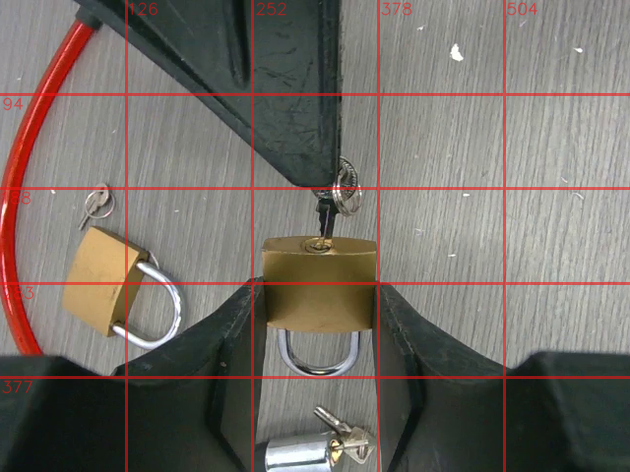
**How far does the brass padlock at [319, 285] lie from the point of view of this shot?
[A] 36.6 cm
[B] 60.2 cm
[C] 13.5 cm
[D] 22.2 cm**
C

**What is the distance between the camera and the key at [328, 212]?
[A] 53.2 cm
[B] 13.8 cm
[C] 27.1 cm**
B

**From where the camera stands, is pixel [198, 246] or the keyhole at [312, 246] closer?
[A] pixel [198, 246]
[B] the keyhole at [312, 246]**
B

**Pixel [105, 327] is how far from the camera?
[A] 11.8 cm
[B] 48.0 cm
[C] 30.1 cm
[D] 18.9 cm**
C

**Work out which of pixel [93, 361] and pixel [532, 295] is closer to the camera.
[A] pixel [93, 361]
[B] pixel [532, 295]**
B

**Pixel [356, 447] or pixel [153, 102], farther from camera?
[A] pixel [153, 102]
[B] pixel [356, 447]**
A

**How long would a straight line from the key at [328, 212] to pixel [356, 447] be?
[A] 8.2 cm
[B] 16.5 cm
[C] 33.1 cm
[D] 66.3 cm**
B

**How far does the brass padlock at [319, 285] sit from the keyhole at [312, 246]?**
1.3 cm

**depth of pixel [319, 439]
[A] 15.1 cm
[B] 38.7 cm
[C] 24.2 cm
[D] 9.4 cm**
C

